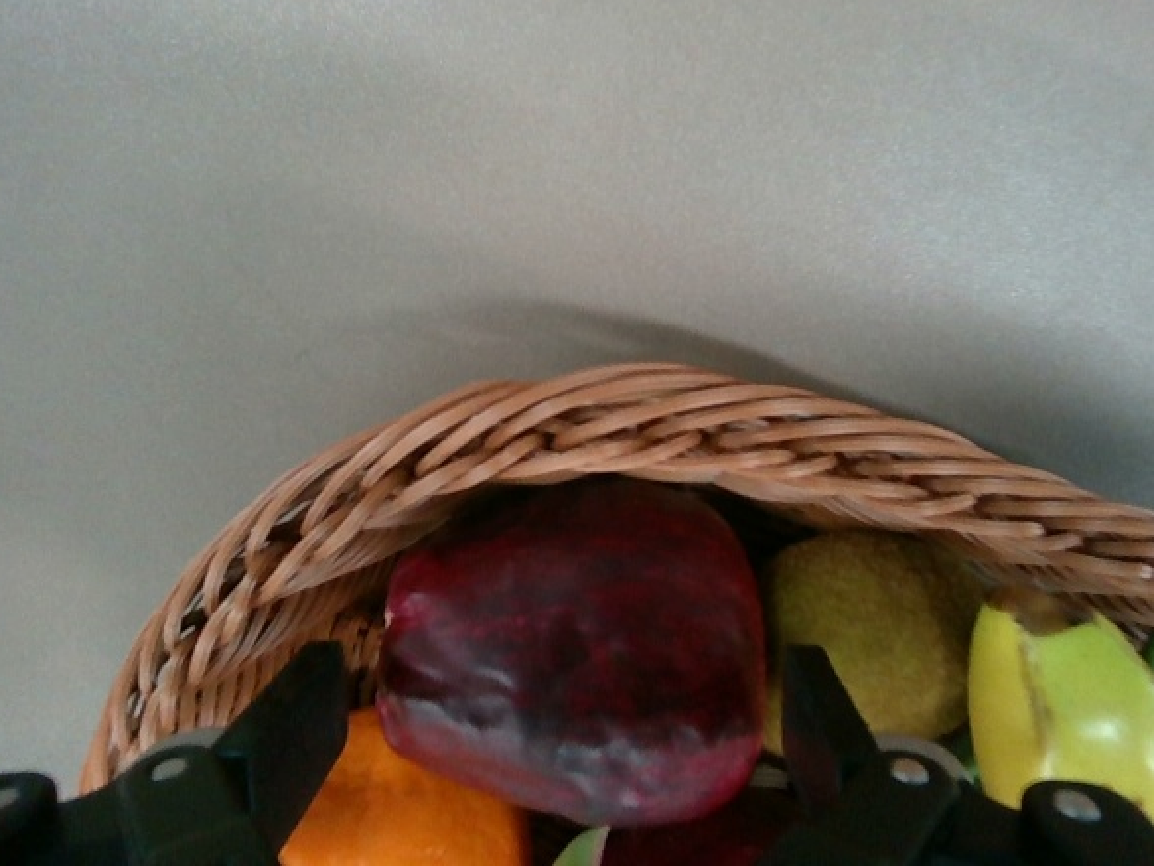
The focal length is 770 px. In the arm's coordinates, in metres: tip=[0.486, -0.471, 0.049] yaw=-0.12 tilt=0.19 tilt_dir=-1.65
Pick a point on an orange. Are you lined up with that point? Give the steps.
Orange: at (401, 807)
Spot straight below the gripper: (563, 690)
Offset right in the image ≈ -0.033 m
Offset up in the image ≈ -0.018 m
Image right, in the arm's axes = (cos(yaw), sin(yaw)) = (cos(-0.12), sin(-0.12)) = (0.993, -0.120)
Image up, in the arm's axes = (-sin(yaw), cos(yaw)) = (0.120, 0.993)
Move = offset right × image right + offset up × image up = -0.033 × (0.993, -0.120) + (-0.018) × (0.120, 0.993) = (-0.035, -0.014) m
New position = tip + move = (0.486, -0.471) + (-0.035, -0.014) = (0.451, -0.485) m
Length of the move = √((-0.035)² + (-0.014)²) = 0.038 m
Lined up (within 0.02 m)? 0.038 ≥ 0.02, so no
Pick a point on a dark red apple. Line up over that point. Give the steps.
Dark red apple: at (567, 638)
Spot straight below the gripper: (563, 690)
Offset right in the image ≈ 0.003 m
Offset up in the image ≈ 0.028 m
Image right, in the arm's axes = (cos(yaw), sin(yaw)) = (cos(-0.12), sin(-0.12)) = (0.993, -0.120)
Image up, in the arm's axes = (-sin(yaw), cos(yaw)) = (0.120, 0.993)
Move = offset right × image right + offset up × image up = 0.003 × (0.993, -0.120) + 0.028 × (0.120, 0.993) = (0.006, 0.027) m
New position = tip + move = (0.486, -0.471) + (0.006, 0.027) = (0.492, -0.444) m
Length of the move = √(0.006² + 0.027²) = 0.028 m
Already lined up (within 0.02 m)? 0.028 ≥ 0.02, so no
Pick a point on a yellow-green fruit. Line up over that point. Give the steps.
Yellow-green fruit: at (882, 612)
Spot straight below the gripper: (563, 690)
Offset right in the image ≈ 0.065 m
Offset up in the image ≈ 0.020 m
Image right, in the arm's axes = (cos(yaw), sin(yaw)) = (cos(-0.12), sin(-0.12)) = (0.993, -0.120)
Image up, in the arm's axes = (-sin(yaw), cos(yaw)) = (0.120, 0.993)
Move = offset right × image right + offset up × image up = 0.065 × (0.993, -0.120) + 0.020 × (0.120, 0.993) = (0.067, 0.012) m
New position = tip + move = (0.486, -0.471) + (0.067, 0.012) = (0.553, -0.459) m
Length of the move = √(0.067² + 0.012²) = 0.068 m
Already lined up (within 0.02 m)? 0.068 ≥ 0.02, so no
